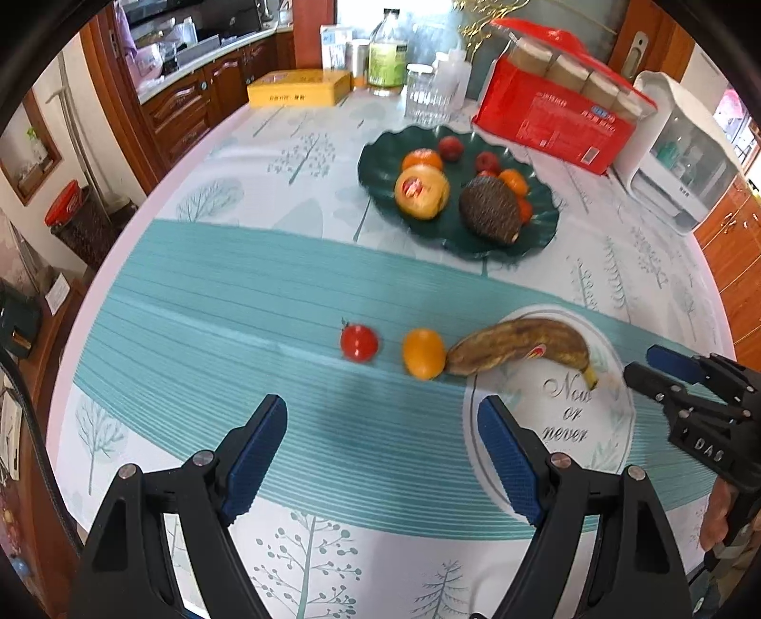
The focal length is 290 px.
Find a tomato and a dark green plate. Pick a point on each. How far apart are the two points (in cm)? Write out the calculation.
Tomato: pixel (359, 342), depth ~ 20.5 cm
Dark green plate: pixel (375, 190), depth ~ 27.6 cm
Difference across the image ~ 14.9 cm
Depth difference = 27.6 - 20.5 = 7.1 cm
Straight-line distance = sqrt(difference across the image**2 + depth difference**2) = sqrt(14.9**2 + 7.1**2) = 16.5 cm
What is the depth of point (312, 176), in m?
0.31
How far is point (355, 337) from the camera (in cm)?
20.6
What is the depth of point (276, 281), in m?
0.25
